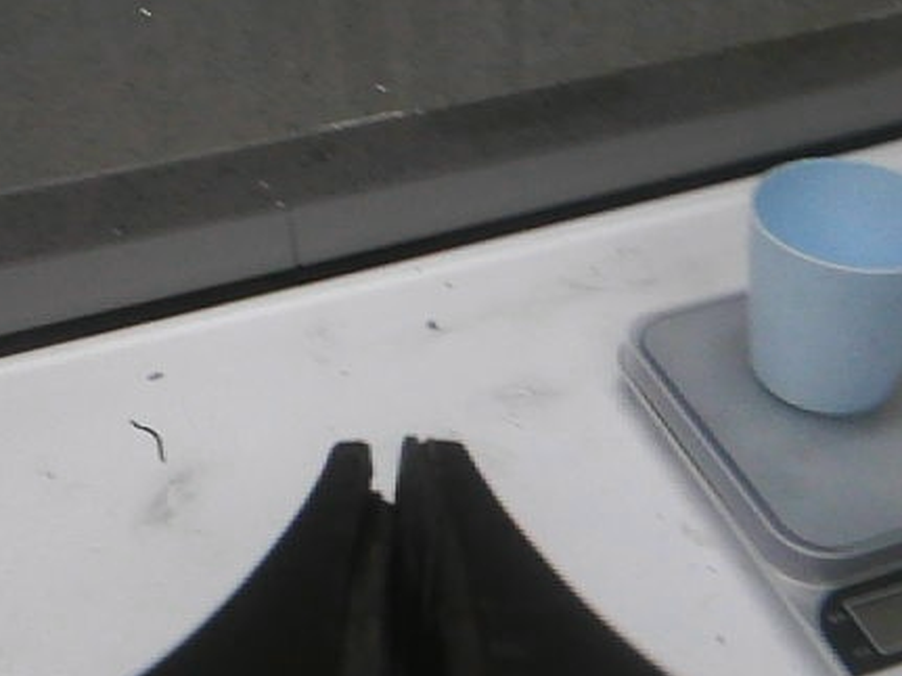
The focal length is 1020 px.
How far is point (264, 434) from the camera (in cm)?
48.8
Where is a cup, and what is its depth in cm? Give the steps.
Location: (854, 239)
Edges: (787, 400), (875, 165)
Apparent size = sqrt((875 - 787)^2 + (400 - 165)^2) = 251 px
Actual size ≈ 10.2 cm
Distance from the camera = focal length * actual size / apparent size = 1020 * 10.2 / 251 = 41.5 cm
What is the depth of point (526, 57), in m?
0.576
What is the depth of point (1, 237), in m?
0.507
